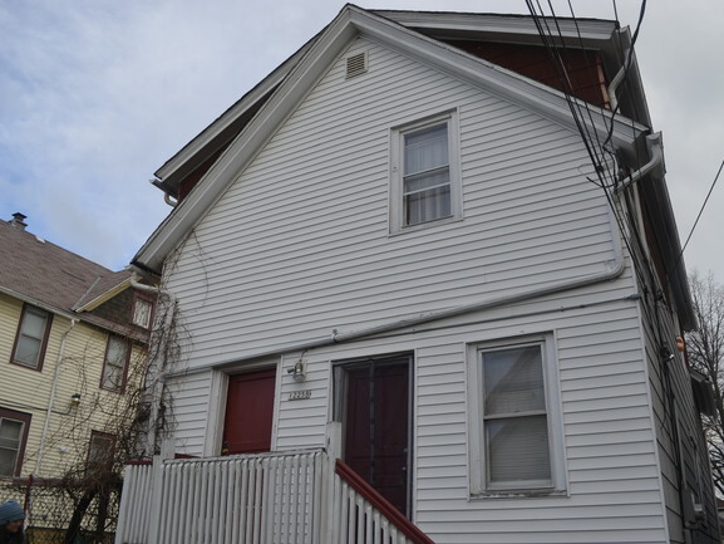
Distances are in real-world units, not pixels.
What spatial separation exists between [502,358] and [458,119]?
10.7ft

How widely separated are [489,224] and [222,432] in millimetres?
4573

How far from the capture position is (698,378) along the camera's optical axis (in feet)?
49.3

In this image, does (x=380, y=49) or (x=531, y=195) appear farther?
(x=380, y=49)

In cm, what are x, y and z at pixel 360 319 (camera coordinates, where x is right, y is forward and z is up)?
(-1, 832, -59)

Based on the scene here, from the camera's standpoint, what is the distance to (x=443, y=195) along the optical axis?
8.57 metres

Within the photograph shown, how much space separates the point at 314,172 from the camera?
32.0 ft

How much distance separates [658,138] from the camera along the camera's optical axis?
7109 mm

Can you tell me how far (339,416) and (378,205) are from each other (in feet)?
9.11

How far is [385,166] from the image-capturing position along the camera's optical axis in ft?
29.6

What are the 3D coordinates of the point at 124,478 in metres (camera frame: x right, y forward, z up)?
(-2.49, 7.09, -2.16)

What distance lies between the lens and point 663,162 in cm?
776

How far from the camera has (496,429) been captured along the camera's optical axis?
23.0 feet

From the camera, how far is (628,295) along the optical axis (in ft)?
21.9

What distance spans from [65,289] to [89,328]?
1395mm

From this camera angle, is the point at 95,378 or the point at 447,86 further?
the point at 95,378

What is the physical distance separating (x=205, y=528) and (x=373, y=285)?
3497 millimetres

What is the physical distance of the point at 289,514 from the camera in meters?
5.68

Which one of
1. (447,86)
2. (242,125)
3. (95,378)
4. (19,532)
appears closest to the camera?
(19,532)

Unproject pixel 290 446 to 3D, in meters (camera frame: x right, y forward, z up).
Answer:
(-0.88, 8.26, -2.15)

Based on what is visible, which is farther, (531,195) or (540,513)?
(531,195)

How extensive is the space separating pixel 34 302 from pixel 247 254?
37.4ft

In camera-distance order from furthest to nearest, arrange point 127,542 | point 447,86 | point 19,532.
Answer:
point 447,86 > point 127,542 > point 19,532
